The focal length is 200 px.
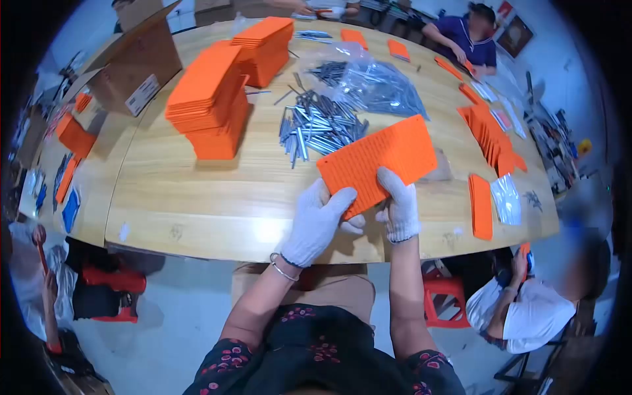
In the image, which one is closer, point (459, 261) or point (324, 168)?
point (324, 168)

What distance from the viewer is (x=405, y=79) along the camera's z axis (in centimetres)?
56.4

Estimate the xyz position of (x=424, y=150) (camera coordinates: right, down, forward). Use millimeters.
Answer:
(178, -97, 292)

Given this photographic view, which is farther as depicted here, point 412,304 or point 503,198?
point 503,198

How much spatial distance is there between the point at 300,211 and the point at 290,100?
0.391 metres

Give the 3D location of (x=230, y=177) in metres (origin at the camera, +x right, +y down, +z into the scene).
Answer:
(-0.187, -0.067, 0.413)

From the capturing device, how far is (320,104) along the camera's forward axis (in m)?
0.517

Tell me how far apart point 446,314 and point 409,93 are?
1277 millimetres

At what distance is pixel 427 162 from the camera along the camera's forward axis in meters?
0.299

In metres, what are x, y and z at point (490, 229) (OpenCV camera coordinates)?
(0.544, 0.065, 0.459)

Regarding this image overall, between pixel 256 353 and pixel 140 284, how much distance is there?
3.990 feet

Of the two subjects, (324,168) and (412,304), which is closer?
(324,168)

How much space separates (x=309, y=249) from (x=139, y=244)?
0.449 m

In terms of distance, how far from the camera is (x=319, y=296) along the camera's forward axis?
0.481m

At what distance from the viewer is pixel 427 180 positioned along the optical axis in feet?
1.637

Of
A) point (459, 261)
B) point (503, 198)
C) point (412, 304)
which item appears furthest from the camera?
point (459, 261)

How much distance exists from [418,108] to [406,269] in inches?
20.84

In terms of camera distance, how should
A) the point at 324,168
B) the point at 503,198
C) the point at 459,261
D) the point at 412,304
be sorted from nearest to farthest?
the point at 324,168, the point at 412,304, the point at 503,198, the point at 459,261

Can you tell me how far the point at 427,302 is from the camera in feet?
3.123

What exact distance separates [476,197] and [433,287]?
2.271ft

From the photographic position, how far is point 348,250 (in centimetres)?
41.5

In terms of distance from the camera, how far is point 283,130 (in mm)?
477

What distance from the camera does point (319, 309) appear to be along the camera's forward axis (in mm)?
442
